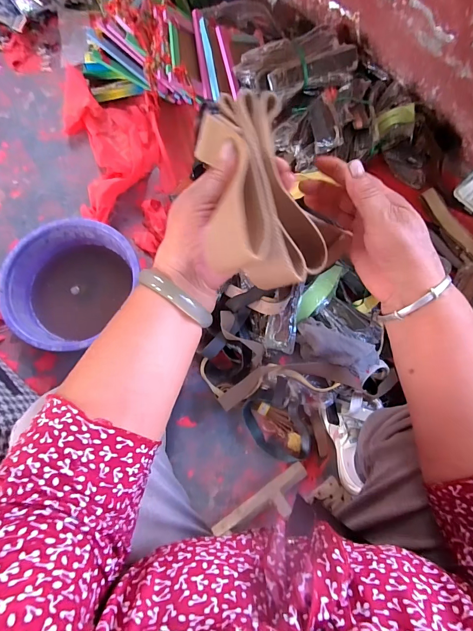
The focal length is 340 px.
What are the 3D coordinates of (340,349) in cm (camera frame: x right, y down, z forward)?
(19.4, 6.2, 62.4)

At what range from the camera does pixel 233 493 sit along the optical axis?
0.75 metres

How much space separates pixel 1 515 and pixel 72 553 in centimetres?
5.2

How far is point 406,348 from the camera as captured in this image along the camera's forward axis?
0.937 feet

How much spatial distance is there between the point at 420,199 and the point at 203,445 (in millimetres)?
837

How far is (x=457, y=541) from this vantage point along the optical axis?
27.1cm

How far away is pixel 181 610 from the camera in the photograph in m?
0.22

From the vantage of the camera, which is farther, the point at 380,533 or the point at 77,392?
the point at 380,533

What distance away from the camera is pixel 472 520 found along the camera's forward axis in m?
0.26

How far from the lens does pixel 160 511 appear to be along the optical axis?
374 millimetres

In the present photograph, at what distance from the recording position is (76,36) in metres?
1.05

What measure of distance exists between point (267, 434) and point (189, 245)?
591mm

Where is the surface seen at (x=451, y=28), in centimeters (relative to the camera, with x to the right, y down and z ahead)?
(48.0, -63.8, 73.2)

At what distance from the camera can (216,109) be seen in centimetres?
27.3

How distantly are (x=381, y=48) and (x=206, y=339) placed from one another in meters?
0.89

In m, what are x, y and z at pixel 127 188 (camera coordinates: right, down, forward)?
(-0.278, -0.329, 0.893)

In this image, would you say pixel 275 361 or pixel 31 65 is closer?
pixel 275 361

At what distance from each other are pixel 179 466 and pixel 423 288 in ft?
2.19

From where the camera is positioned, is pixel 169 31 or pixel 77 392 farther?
pixel 169 31

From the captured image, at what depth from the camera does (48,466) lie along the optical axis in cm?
24.3

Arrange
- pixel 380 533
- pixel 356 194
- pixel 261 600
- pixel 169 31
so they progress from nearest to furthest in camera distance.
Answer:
pixel 261 600 → pixel 356 194 → pixel 380 533 → pixel 169 31

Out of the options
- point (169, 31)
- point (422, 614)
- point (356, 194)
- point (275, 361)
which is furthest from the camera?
point (169, 31)

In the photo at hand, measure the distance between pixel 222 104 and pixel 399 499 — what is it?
1.361ft
